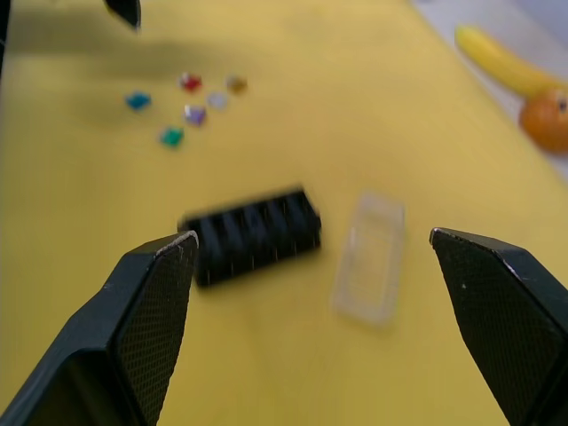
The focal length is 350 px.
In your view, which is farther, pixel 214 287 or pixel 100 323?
pixel 214 287

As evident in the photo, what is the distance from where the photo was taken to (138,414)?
0.063 meters

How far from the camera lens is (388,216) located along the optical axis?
0.301 meters

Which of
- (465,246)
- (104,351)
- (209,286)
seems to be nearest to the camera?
(104,351)

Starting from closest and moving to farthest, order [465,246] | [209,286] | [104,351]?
[104,351]
[465,246]
[209,286]

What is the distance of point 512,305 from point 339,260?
0.200m

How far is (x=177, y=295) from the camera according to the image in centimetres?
8.6

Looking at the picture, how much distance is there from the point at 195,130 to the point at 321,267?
0.549 ft

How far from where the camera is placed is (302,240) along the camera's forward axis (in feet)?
0.821

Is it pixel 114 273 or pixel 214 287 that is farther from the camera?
pixel 214 287

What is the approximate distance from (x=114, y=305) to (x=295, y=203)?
0.656 ft

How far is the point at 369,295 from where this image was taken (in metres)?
0.251

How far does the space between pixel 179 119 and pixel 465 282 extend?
29.1 cm

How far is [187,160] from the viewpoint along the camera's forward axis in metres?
0.292

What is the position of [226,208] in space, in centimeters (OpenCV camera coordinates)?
(-4.2, -0.3, 24.1)

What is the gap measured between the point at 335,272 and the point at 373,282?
0.029 m

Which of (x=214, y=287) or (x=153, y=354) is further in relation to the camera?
(x=214, y=287)

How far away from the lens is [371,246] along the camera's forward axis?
0.280 metres

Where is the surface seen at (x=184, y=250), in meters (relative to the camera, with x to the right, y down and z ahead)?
(-0.028, 0.010, 0.094)

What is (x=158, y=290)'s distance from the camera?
0.073 meters

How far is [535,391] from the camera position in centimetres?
6.3

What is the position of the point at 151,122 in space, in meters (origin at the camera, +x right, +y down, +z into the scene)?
(-0.122, -0.080, 0.308)

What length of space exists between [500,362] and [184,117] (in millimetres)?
309
